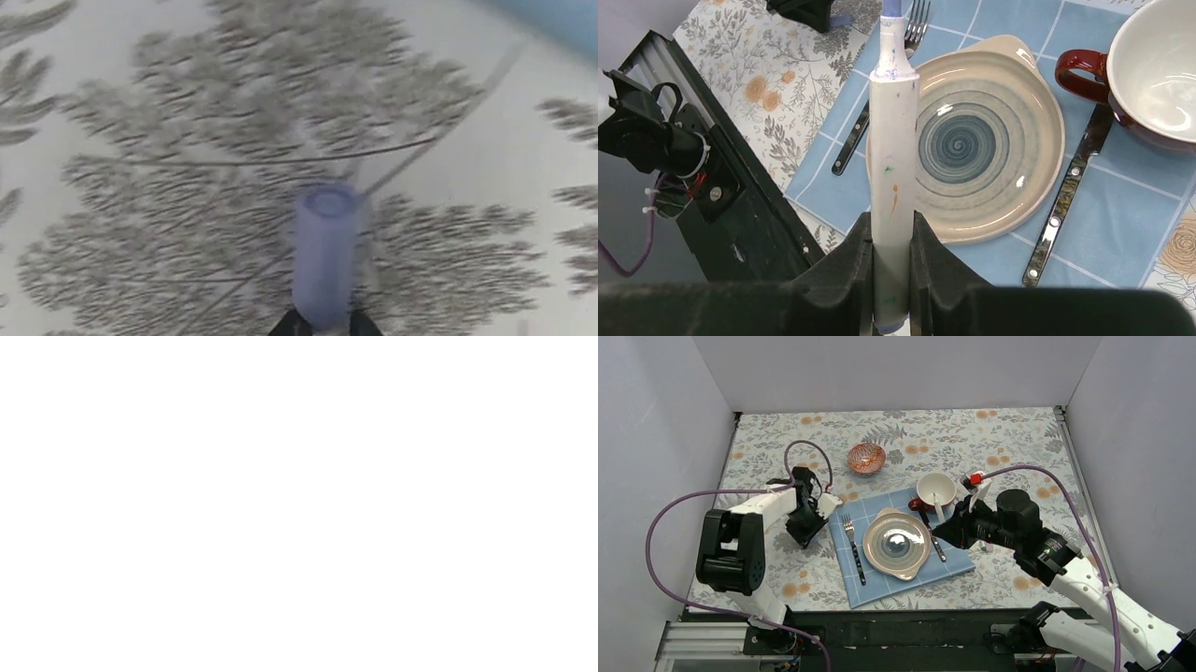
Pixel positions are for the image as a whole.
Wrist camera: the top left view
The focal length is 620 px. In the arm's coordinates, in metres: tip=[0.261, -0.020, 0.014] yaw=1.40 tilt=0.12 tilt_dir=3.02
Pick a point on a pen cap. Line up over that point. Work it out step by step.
Pen cap: pixel (327, 252)
Where the gripper would land: (329, 325)
Offset right in the image ≈ -0.001 m
Offset up in the image ≈ 0.028 m
Image right, in the arm's axes = (cos(yaw), sin(yaw)) = (cos(1.40), sin(1.40)) = (0.170, 0.985)
Image up, in the arm's axes = (-sin(yaw), cos(yaw)) = (-0.985, 0.170)
Move = offset right * image right + offset up * image up = -0.001 * (0.170, 0.985) + 0.028 * (-0.985, 0.170) = (-0.028, 0.004) m
New position = tip + move = (0.261, -0.020) + (-0.028, 0.004) = (0.233, -0.016) m
Length of the move = sqrt((-0.028)^2 + 0.004^2) = 0.028 m
Lined up before moving (within 0.02 m)? 0.028 >= 0.02, so no
